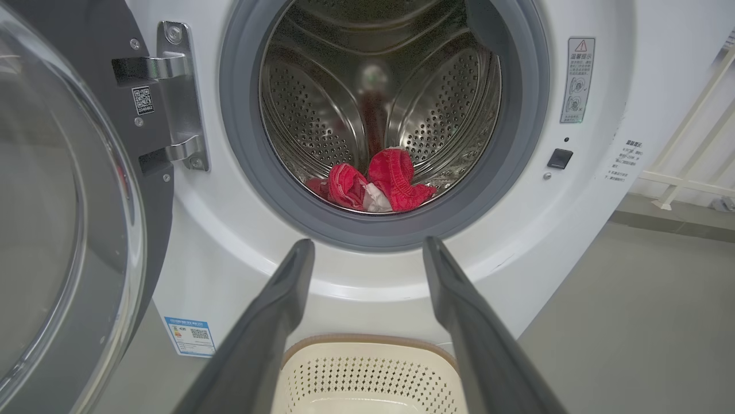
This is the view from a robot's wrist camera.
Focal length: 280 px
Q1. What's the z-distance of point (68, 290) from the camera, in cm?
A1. Approximately 18.9 cm

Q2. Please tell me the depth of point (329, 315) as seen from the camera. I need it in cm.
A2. Approximately 43.9 cm

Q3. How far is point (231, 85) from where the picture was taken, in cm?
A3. Approximately 26.8 cm

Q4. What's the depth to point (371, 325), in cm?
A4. Approximately 45.6 cm

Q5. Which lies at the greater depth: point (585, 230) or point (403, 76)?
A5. Point (403, 76)

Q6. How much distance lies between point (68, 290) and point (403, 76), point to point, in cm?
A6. Approximately 60.5 cm

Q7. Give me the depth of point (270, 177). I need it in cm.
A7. Approximately 32.7 cm

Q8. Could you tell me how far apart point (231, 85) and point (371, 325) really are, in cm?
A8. Approximately 38.3 cm

